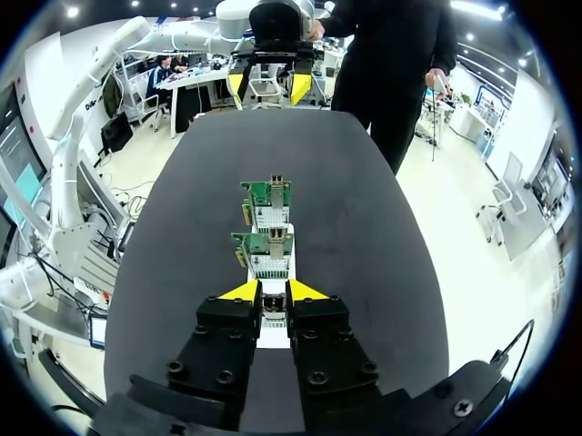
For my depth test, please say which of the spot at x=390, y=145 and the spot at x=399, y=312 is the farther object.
The spot at x=390, y=145.

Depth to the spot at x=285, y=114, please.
Around 26.5 inches.

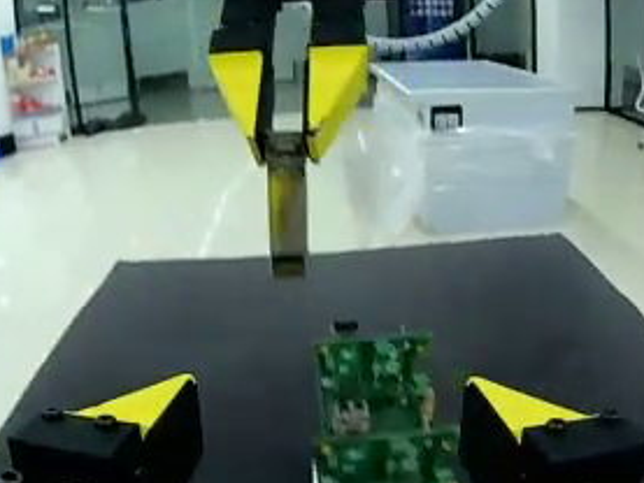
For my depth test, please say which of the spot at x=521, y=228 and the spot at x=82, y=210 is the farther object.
The spot at x=82, y=210.

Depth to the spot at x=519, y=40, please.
Around 189.8 inches.

